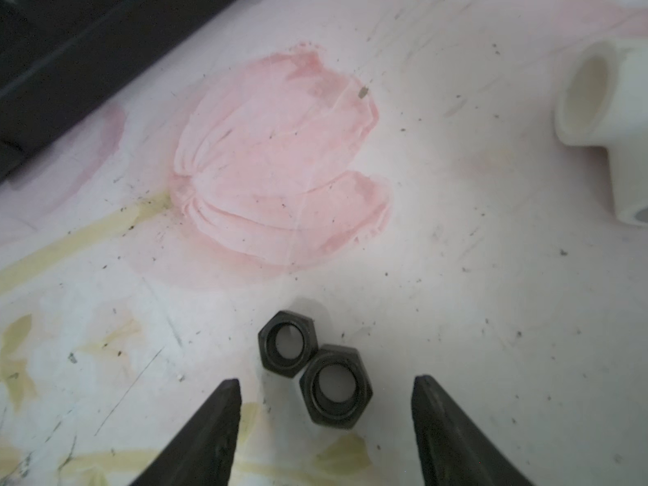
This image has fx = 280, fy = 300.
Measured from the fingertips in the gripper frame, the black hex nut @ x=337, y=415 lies 0.4 centimeters to the right, 0.8 centimeters down and 0.2 centimeters back.
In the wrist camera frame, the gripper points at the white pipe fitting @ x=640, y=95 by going up.
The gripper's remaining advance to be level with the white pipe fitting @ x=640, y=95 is 4.6 centimeters.
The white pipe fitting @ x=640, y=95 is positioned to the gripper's right.
